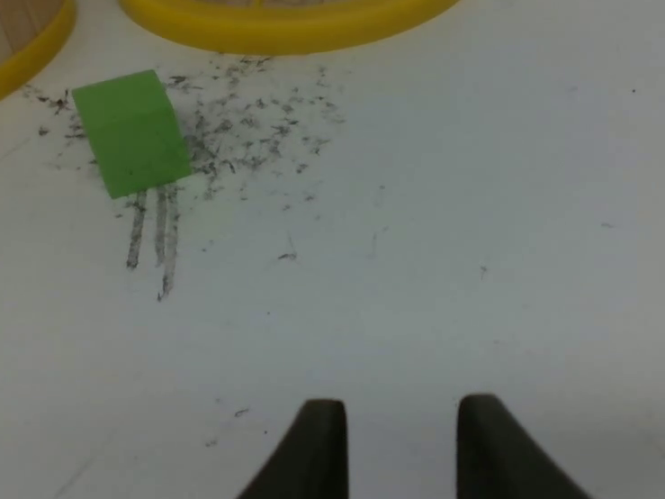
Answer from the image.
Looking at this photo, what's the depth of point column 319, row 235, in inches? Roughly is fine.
12 in

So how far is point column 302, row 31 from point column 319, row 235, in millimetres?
137 mm

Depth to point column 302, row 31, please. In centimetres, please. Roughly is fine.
40 cm

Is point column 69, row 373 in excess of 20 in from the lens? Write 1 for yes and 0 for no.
0

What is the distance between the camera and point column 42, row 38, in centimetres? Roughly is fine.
42 cm

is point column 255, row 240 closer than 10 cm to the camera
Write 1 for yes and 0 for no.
0

